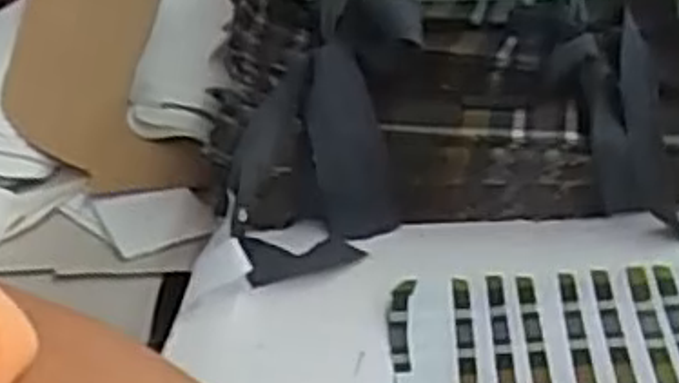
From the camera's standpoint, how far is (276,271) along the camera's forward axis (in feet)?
1.658

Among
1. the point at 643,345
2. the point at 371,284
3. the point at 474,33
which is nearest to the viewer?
the point at 643,345

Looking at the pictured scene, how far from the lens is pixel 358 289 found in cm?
49.7

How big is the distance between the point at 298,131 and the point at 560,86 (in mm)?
130

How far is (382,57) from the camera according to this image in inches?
21.47

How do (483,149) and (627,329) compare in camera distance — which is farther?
(483,149)

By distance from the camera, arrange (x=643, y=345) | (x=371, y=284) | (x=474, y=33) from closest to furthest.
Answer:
1. (x=643, y=345)
2. (x=371, y=284)
3. (x=474, y=33)

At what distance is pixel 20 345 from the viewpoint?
0.874 feet

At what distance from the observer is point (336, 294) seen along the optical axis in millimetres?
497

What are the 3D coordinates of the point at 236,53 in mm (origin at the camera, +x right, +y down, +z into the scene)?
(-55, -74, 593)

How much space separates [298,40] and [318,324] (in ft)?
0.528

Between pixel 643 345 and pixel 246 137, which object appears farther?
pixel 246 137

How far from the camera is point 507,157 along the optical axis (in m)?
0.515

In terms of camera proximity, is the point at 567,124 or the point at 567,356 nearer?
the point at 567,356

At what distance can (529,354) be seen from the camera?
1.456 ft

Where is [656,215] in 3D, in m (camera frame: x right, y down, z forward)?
(0.157, 0.011, 0.518)

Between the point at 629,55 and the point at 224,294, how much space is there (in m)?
0.226

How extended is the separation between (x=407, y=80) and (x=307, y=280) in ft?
0.367

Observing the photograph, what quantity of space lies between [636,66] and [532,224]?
91mm

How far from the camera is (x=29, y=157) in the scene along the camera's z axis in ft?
2.101

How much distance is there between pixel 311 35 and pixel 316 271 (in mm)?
132

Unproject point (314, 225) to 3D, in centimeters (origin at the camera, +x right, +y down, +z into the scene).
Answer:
(-1.2, 1.8, 54.5)

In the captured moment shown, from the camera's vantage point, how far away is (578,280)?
0.476m
